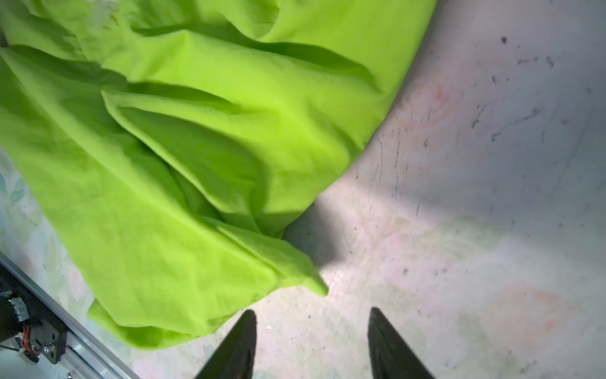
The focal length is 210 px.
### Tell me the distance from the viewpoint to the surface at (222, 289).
6.2in

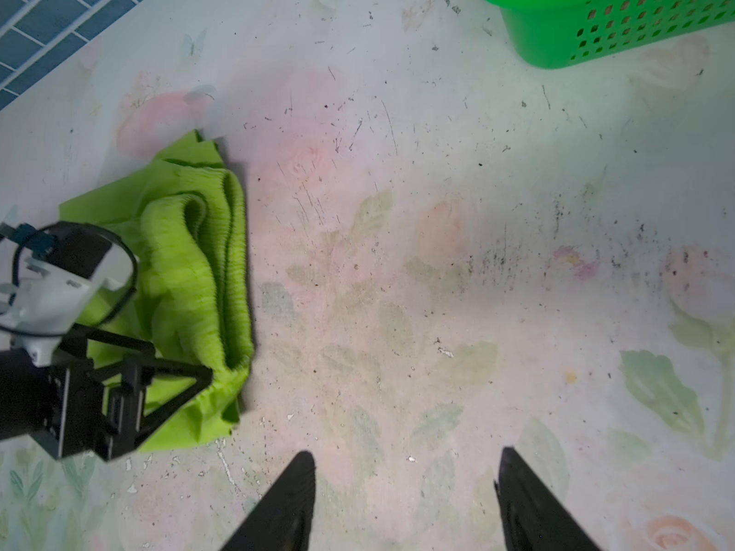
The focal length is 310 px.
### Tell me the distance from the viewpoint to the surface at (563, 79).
8.1in

